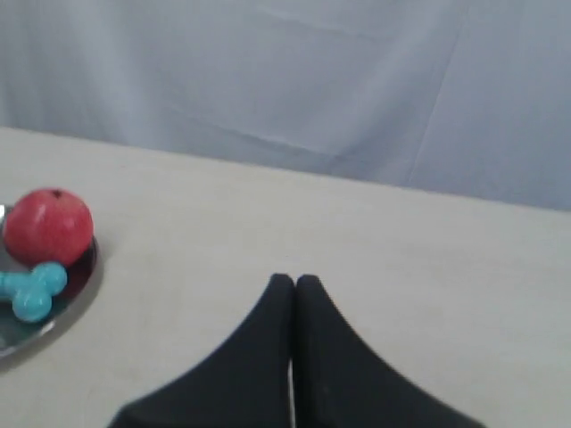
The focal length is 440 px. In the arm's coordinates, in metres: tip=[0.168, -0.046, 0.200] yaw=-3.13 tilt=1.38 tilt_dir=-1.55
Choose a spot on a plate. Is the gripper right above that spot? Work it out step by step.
Plate: pixel (85, 272)
Spot straight below the gripper: below the picture
Error right in the picture ≈ -0.199 m
Error up in the picture ≈ 0.261 m
Picture right, in the arm's axes = (cos(yaw), sin(yaw)) = (cos(-3.13), sin(-3.13)) = (-1.000, -0.012)
Picture up, in the arm's axes = (-sin(yaw), cos(yaw)) = (0.012, -1.000)
Move = error right * picture right + error up * picture up = -0.199 * (-1.000, -0.012) + 0.261 * (0.012, -1.000) = (0.202, -0.259) m
New position = tip + move = (0.168, -0.046) + (0.202, -0.259) = (0.370, -0.305) m
Distance to move = sqrt(0.202^2 + (-0.259)^2) = 0.328 m
Lined up (within 0.02 m)? 0.328 >= 0.02, so no
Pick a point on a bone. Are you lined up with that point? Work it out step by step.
Bone: pixel (30, 289)
Spot straight below the gripper: below the picture
Error right in the picture ≈ -0.223 m
Error up in the picture ≈ 0.210 m
Picture right, in the arm's axes = (cos(yaw), sin(yaw)) = (cos(-3.13), sin(-3.13)) = (-1.000, -0.012)
Picture up, in the arm's axes = (-sin(yaw), cos(yaw)) = (0.012, -1.000)
Move = error right * picture right + error up * picture up = -0.223 * (-1.000, -0.012) + 0.210 * (0.012, -1.000) = (0.226, -0.207) m
New position = tip + move = (0.168, -0.046) + (0.226, -0.207) = (0.394, -0.253) m
Distance to move = sqrt(0.226^2 + (-0.207)^2) = 0.306 m
Lined up (within 0.02 m)? 0.306 >= 0.02, so no
